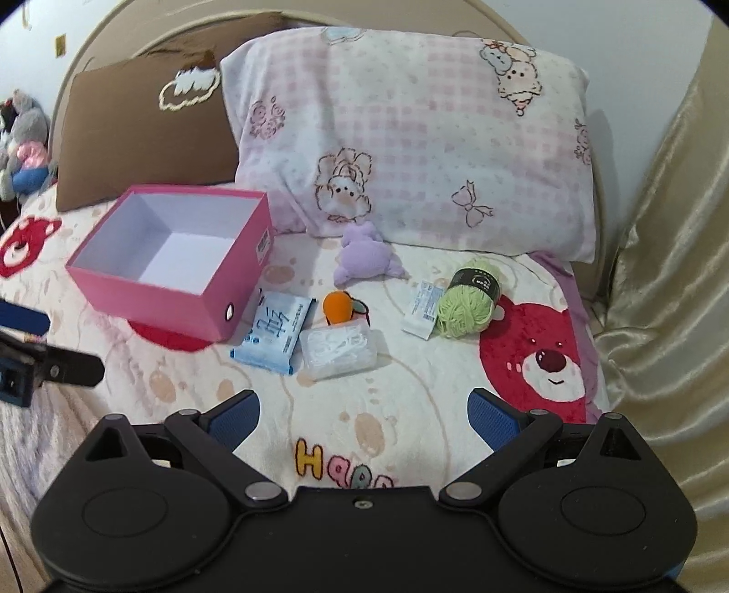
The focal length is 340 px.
Prompt: What is the distance between the camera and the pink pillow at [409, 137]?
Response: about 47.8 centimetres

Prompt: What is the distance between the camera and the orange plush carrot at [339, 308]?
Response: about 44.6 centimetres

Prompt: What is the distance between the camera and the small white packet at [423, 310]?
Response: about 46.1 centimetres

Prompt: What is the distance between the camera and the purple plush toy at [366, 257]?
Response: about 48.8 centimetres

Prompt: What is the distance between the camera and the blue tissue pack at [275, 335]?
Response: about 41.9 centimetres

